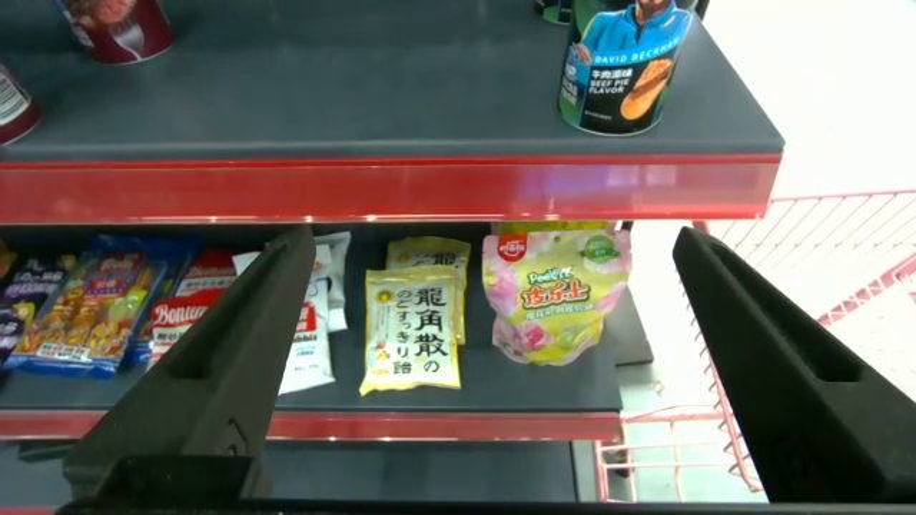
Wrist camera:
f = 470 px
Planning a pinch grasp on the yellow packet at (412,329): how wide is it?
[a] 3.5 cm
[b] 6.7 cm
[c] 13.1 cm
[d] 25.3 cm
[c]

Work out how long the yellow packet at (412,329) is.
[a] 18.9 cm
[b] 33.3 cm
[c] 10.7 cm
[a]

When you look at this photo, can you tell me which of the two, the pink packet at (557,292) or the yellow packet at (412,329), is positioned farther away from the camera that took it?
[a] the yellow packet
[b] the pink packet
[a]

